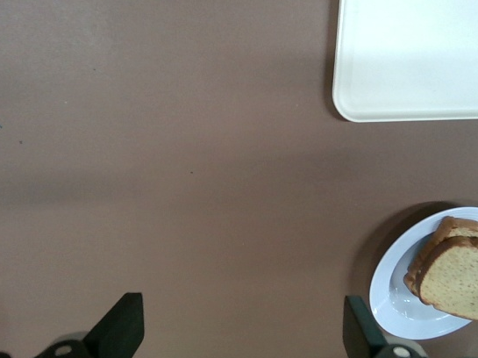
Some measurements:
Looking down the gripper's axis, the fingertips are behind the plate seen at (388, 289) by 300mm.
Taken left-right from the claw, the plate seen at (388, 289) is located 181mm right.
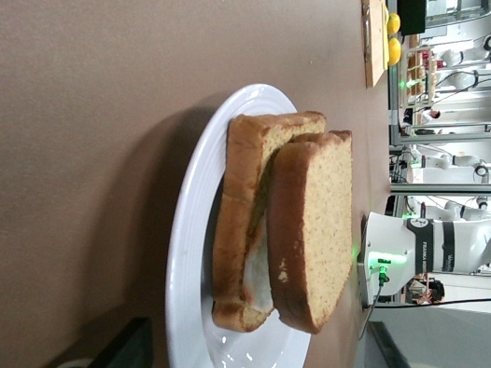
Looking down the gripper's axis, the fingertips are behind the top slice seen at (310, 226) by 21mm.
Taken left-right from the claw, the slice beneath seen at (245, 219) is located 9mm left.
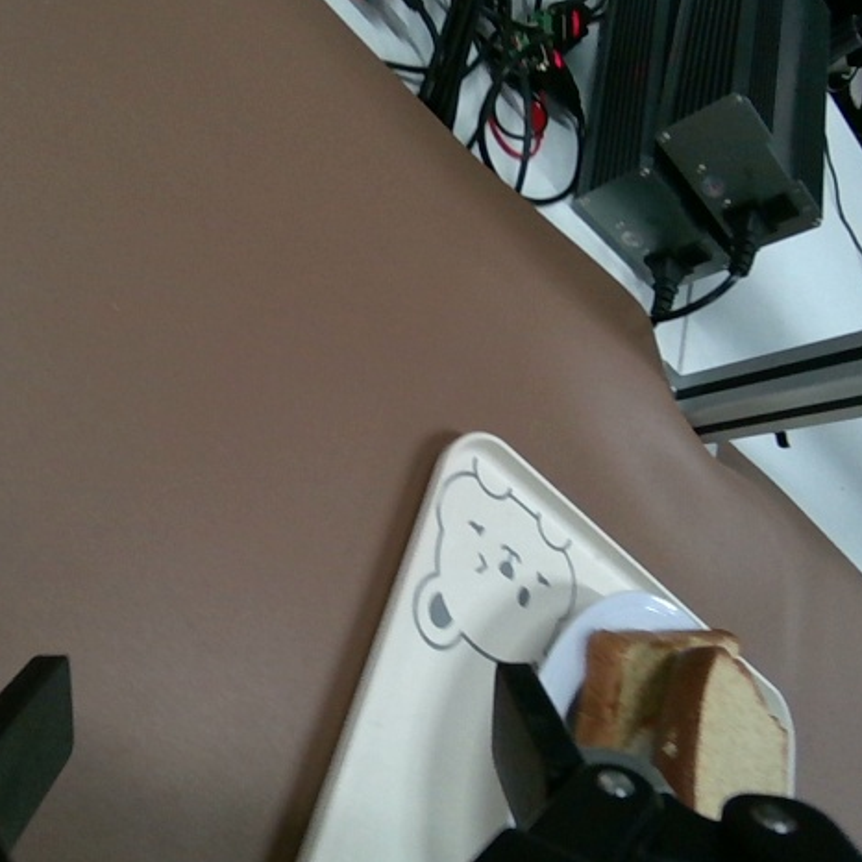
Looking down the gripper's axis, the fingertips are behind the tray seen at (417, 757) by 144mm.
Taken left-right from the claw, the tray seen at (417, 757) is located 49mm right.
